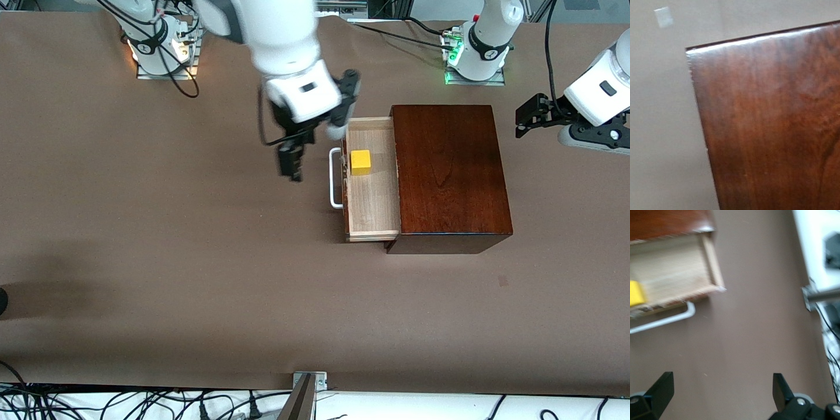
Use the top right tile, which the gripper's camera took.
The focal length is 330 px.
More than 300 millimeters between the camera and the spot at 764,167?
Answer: Yes
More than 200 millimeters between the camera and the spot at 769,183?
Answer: Yes
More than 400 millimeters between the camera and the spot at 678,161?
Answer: Yes
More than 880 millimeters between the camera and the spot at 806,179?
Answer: No
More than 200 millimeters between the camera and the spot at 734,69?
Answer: Yes
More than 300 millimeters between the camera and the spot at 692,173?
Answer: Yes
